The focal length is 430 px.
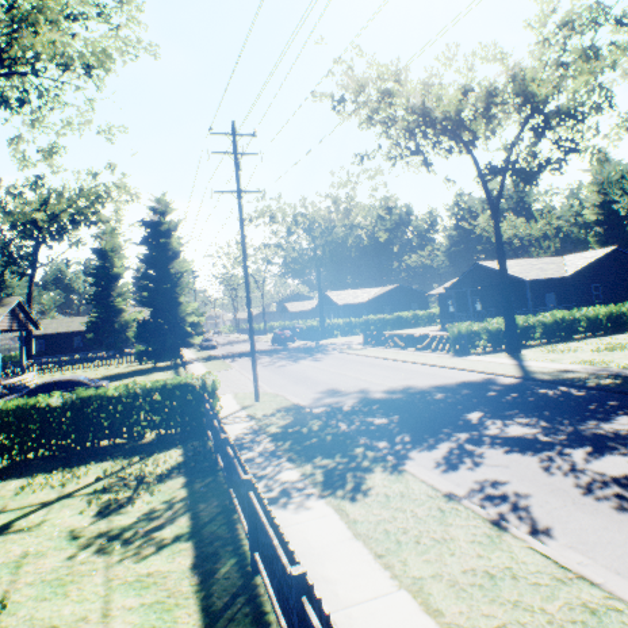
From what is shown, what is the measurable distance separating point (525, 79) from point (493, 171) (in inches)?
343

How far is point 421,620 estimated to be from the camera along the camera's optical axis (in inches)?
195

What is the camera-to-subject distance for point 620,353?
70.4 feet

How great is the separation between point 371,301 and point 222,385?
4529cm

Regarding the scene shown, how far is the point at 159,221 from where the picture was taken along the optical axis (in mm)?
39368

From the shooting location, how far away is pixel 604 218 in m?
66.1

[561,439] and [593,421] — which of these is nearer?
[561,439]

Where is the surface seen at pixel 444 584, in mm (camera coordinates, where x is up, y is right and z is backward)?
(-3203, 1563, -5493)

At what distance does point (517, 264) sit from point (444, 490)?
3651 cm

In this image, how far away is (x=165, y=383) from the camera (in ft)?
46.3

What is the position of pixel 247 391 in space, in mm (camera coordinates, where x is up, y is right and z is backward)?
(-3650, -3255, -21363)

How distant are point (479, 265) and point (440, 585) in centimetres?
3874

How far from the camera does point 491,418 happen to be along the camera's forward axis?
1259 cm

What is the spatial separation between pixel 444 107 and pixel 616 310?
1968 centimetres

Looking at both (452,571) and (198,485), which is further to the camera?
(198,485)

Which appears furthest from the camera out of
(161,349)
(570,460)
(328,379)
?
(161,349)

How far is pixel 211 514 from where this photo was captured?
8311 mm

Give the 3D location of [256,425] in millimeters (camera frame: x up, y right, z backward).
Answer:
(-3498, -1853, -14252)

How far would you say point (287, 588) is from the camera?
15.2ft

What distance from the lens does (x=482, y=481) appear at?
8544mm

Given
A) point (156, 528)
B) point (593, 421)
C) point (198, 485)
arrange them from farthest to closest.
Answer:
point (593, 421) > point (198, 485) > point (156, 528)

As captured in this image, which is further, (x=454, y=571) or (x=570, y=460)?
(x=570, y=460)

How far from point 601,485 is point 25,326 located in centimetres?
3684
